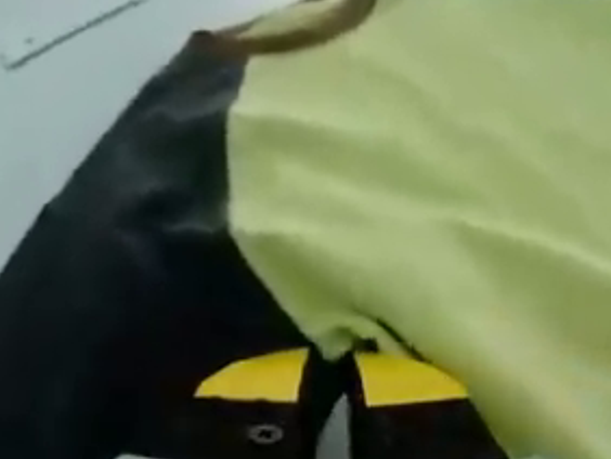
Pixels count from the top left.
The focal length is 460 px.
> How much distance separates the camera from pixel (562, 360) (centimeters)? Leave out the unit.
11.6
> How much distance separates the camera from pixel (16, 180) (centimeters)? Leave out the unit.
19.9
> How much distance separates the camera from pixel (590, 87) (centimeters)? Leave out the unit.
19.3
> How much distance separates the camera from pixel (521, 202) (centimeters)? Leave out the unit.
15.3
> How much distance separates the camera from pixel (404, 423) (centimeters)? Leave out the unit.
8.6
> How much distance separates the camera from pixel (245, 44) (centimeters)? Leave out the unit.
24.3
> I want to know how far pixel (399, 40) is from the camera. (Unit: centimeters) Leave out the unit.
23.3
> Straight-line distance, pixel (562, 360) to pixel (16, 180) (centimeters)? Leave out the unit.
24.3
